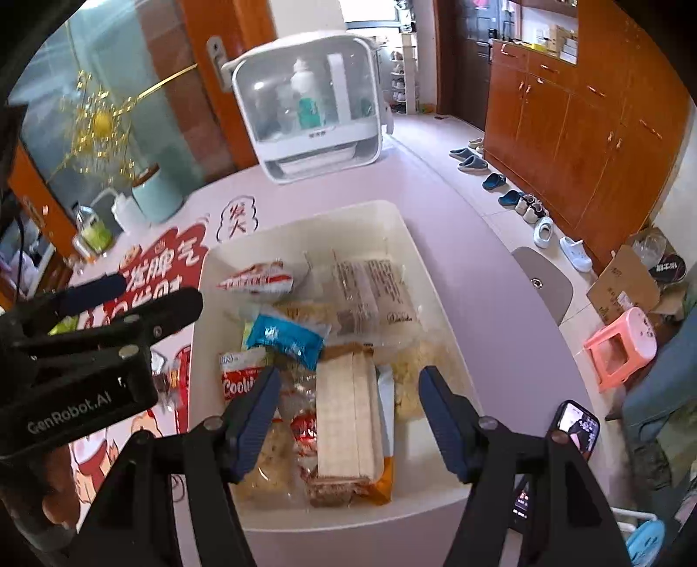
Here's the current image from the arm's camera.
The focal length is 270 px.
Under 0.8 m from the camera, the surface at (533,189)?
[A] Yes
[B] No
[B]
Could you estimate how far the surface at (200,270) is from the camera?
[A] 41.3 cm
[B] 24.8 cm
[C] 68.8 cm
[A]
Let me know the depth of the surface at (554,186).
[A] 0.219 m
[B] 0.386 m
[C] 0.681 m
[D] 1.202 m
[D]
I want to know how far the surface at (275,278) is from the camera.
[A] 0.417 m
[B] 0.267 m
[B]
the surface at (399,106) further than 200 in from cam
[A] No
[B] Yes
[A]
